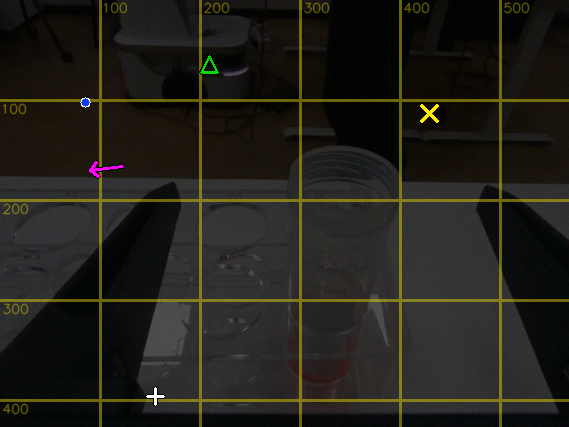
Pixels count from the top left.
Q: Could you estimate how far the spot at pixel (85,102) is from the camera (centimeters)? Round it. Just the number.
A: 183
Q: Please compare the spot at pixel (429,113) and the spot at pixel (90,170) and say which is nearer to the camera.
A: spot at pixel (90,170)
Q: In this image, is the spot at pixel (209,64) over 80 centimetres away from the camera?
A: yes
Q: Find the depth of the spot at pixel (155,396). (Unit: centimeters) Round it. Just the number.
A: 17
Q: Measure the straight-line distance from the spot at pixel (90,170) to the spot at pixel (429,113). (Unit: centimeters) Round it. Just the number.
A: 151
